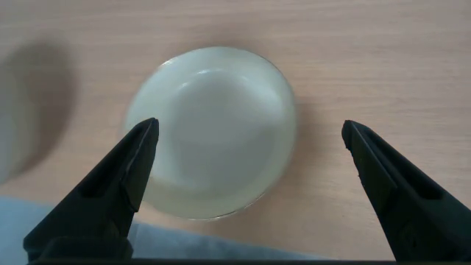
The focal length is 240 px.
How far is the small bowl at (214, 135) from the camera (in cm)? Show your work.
Actual size ≈ 12.6 cm
Edge pixels: (190, 52), (237, 210)
Apparent size = √((237 − 190)² + (210 − 52)²) = 165 px
Distance = focal length × actual size ÷ apparent size = 240 × 12.6 ÷ 165 = 18.3 cm
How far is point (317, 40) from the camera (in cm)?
20.0
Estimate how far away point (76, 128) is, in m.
0.208
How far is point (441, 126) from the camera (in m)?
0.155
